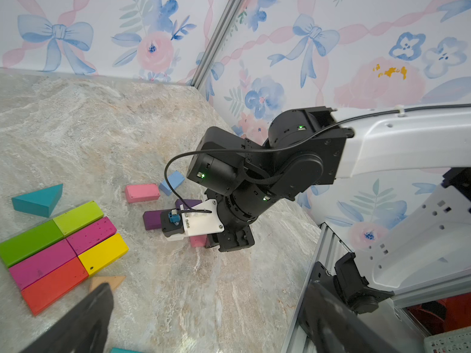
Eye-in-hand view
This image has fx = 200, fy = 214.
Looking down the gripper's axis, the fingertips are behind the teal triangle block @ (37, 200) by 167 mm.
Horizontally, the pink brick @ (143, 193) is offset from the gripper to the left.
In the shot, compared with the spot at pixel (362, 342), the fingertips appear higher.
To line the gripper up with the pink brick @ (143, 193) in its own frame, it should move 127 mm left and 112 mm down.
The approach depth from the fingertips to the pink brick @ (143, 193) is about 265 mm.
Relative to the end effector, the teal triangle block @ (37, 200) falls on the left.
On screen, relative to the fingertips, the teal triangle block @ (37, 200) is higher.
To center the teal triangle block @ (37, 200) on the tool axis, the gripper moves 232 mm left and 63 mm down.
